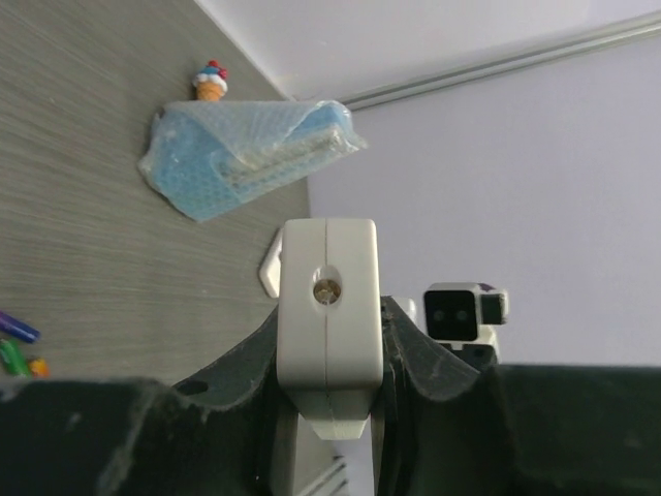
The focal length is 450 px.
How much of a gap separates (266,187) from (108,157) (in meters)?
0.159

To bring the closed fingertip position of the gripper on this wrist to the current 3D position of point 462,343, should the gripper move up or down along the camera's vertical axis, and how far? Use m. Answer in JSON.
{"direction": "down", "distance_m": 0.055}

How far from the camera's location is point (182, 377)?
480 millimetres

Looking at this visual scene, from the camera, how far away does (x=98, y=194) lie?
416 millimetres

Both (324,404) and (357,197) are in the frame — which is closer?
(324,404)

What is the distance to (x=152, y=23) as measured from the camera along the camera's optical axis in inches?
21.08

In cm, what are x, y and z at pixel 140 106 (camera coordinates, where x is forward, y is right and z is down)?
(49.1, -20.5, -15.3)

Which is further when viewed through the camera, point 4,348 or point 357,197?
point 357,197

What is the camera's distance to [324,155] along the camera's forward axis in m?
0.477

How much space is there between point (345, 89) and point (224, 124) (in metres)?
0.524

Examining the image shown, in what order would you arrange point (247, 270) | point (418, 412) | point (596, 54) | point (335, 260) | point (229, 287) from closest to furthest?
point (418, 412), point (335, 260), point (229, 287), point (247, 270), point (596, 54)

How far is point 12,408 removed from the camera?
3.4 centimetres

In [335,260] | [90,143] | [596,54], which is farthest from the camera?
[596,54]

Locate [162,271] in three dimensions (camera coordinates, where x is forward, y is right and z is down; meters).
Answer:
(0.478, -0.177, 0.024)

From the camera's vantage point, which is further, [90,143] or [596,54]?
[596,54]

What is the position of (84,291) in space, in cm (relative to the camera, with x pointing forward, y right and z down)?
(38.3, -20.7, 3.7)

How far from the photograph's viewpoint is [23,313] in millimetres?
331

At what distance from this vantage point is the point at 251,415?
0.063 m

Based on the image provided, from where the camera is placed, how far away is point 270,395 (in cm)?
7.9

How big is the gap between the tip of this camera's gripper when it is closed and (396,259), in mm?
753

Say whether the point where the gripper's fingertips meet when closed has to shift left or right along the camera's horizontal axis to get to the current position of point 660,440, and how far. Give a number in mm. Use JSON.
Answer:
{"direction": "right", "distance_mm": 20}

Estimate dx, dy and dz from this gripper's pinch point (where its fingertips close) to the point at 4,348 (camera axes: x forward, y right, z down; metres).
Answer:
(0.159, -0.223, 0.049)

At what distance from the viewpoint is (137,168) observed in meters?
0.469

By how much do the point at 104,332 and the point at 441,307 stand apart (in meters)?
0.289

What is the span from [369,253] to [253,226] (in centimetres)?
60.7

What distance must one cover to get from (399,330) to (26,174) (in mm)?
360

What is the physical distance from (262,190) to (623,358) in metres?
0.665
